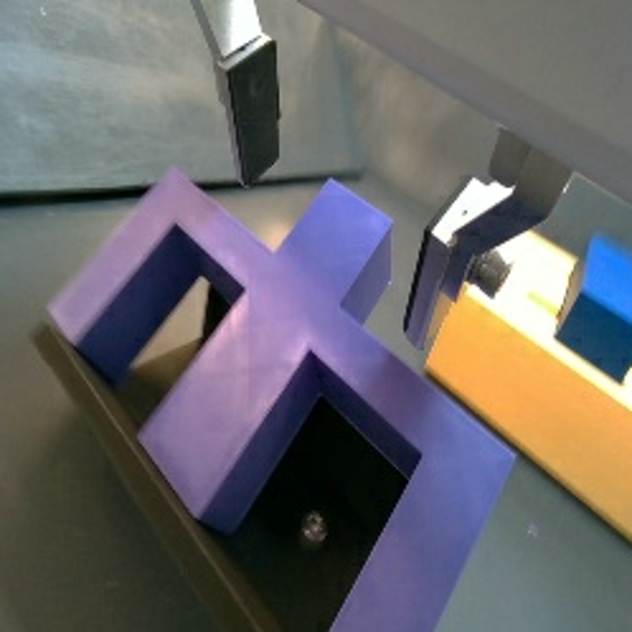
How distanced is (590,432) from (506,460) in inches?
6.03

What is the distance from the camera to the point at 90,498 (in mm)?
142

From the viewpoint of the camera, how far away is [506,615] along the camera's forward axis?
6.54 inches

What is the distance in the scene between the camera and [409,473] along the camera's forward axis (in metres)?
0.131

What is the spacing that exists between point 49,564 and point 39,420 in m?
0.050

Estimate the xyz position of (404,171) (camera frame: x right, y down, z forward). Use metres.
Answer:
(0.125, -0.153, 0.560)

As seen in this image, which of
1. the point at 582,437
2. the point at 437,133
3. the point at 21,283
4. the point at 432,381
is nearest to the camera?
the point at 21,283

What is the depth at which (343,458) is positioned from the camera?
16.8cm

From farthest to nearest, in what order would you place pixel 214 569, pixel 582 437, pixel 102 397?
pixel 582 437 > pixel 102 397 > pixel 214 569

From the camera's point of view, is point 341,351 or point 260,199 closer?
point 341,351

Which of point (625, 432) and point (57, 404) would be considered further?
point (625, 432)

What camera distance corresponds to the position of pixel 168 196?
166mm

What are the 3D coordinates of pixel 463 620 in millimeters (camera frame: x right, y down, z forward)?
(59, 92, 158)

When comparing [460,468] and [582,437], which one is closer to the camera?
[460,468]

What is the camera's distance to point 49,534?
12.9 cm

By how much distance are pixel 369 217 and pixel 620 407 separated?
170mm

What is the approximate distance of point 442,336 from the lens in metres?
0.261

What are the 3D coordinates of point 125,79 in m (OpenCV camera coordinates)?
(-0.155, -0.145, 0.319)

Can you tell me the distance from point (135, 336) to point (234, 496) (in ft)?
0.244

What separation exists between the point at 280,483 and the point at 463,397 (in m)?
0.148

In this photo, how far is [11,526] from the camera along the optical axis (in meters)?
0.127

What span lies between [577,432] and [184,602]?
0.217m

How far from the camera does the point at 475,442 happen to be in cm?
11.2
